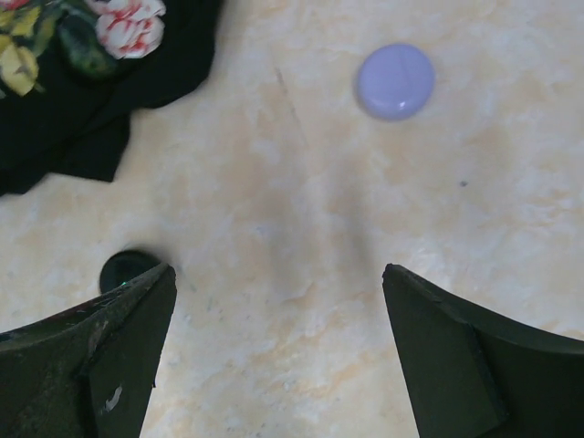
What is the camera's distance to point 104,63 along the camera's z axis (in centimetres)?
22.1

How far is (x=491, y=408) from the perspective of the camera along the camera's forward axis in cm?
7.1

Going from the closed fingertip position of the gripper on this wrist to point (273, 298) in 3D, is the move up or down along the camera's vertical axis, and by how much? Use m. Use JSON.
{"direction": "down", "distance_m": 0.033}

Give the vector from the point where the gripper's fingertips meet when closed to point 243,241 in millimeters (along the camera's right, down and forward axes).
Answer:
(-31, -6, 106)

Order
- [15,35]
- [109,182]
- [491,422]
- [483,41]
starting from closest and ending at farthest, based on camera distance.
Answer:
[491,422]
[15,35]
[483,41]
[109,182]

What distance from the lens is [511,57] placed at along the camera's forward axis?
9.17 inches

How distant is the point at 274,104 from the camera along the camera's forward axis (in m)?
0.26

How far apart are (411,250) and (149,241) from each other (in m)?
0.19

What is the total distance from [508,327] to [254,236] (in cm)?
18.8

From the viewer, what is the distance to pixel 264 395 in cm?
24.5

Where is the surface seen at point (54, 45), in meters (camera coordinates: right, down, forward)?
(-0.138, -0.103, 0.205)

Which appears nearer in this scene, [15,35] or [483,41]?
[15,35]

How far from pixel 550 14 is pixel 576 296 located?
0.18m

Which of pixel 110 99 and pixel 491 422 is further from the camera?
pixel 110 99

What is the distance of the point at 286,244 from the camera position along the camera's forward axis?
0.819 ft

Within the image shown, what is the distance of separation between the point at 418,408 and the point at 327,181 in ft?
0.54

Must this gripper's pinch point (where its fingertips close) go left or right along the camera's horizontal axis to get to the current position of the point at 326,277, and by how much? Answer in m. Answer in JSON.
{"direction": "right", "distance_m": 0.027}

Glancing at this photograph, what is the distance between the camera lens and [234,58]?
10.45 inches

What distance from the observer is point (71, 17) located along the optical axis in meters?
0.21

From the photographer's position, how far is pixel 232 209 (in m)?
0.26

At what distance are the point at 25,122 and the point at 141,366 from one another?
194mm

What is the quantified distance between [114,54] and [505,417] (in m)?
0.26

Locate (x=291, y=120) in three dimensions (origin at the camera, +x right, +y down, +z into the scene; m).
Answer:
(0.000, -0.072, 0.255)

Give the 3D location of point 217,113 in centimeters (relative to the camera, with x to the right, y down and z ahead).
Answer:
(-5.5, -8.0, 26.5)

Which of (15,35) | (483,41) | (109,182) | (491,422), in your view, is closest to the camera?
(491,422)

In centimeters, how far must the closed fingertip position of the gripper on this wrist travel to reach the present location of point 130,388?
6.9

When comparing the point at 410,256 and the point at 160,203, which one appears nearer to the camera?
the point at 410,256
